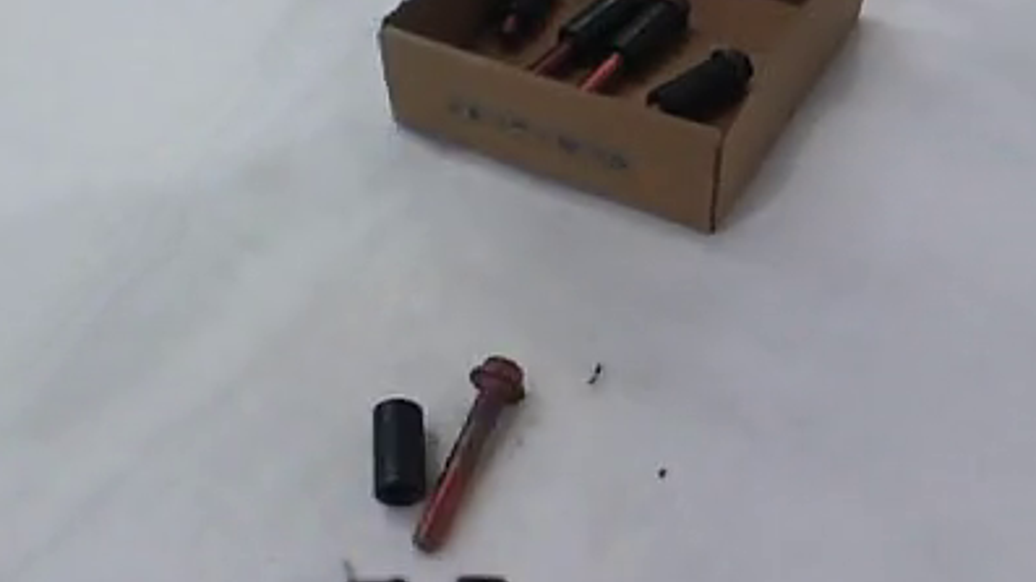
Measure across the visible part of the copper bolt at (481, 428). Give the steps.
Real span ≈ 6.9 cm
Endpoints: (440, 546), (506, 359)
Span in the image = sqrt((506 - 440)^2 + (546 - 359)^2) = 198 px
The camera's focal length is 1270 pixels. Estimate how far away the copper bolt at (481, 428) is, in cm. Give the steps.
Depth = focal length * real span / span in the image = 1270 * 6.9 / 198 = 44.3 cm
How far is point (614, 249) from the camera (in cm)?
48.7
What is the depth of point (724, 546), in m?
0.40
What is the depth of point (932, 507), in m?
0.40
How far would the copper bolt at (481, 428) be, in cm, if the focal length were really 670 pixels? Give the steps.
Depth = focal length * real span / span in the image = 670 * 6.9 / 198 = 23.3 cm
